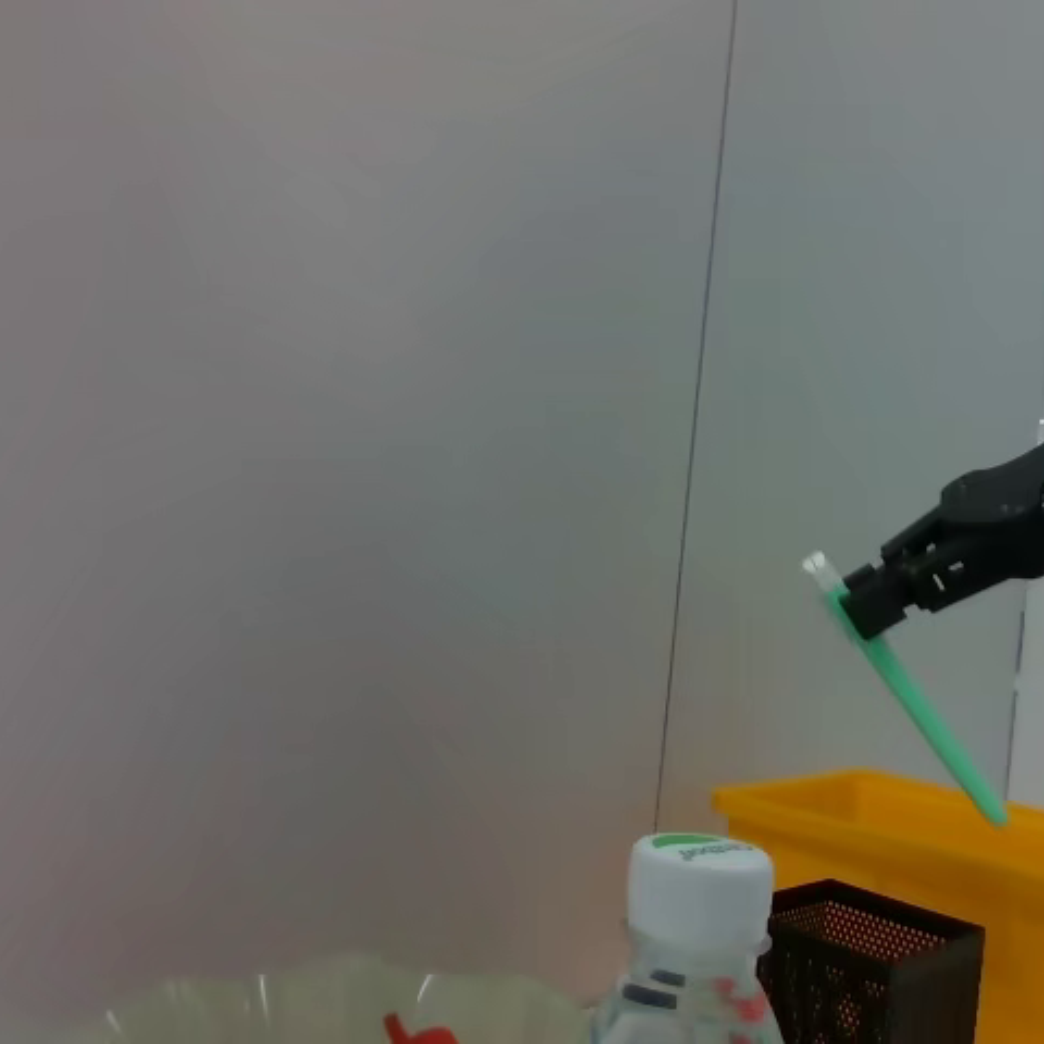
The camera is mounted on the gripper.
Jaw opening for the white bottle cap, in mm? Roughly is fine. 31 mm
